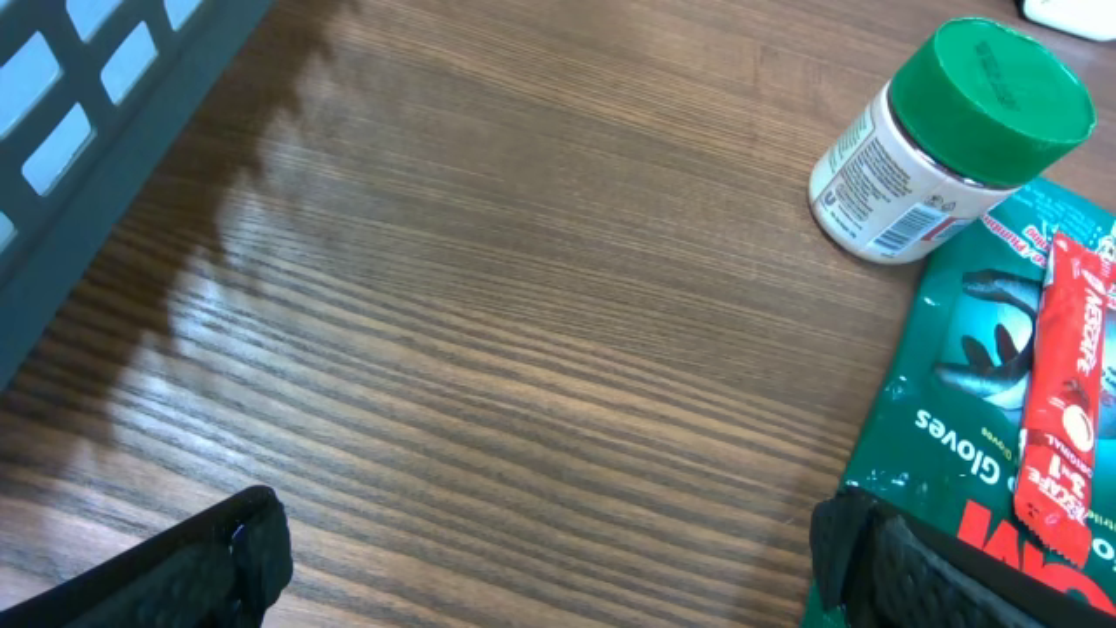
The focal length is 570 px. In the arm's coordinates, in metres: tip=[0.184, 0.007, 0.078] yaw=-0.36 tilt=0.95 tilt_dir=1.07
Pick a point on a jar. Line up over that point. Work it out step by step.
Jar: pixel (982, 112)
Where the gripper would land: (496, 558)
Gap right in the picture ~ 0.153 m
Gap up in the picture ~ 0.140 m
Picture right, in the arm's axes = (cos(yaw), sin(yaw)) = (cos(-0.36), sin(-0.36)) = (0.936, -0.352)
Picture up, in the arm's axes = (-sin(yaw), cos(yaw)) = (0.352, 0.936)
Move = gap right * picture right + gap up * picture up = 0.153 * (0.936, -0.352) + 0.140 * (0.352, 0.936) = (0.192, 0.077) m
Target = tip + move = (0.184, 0.007) + (0.192, 0.077) = (0.376, 0.084) m
Length of the move = sqrt(0.192**2 + 0.077**2) = 0.207 m
Lined up before the move (within 0.02 m)? 0.207 >= 0.02, so no
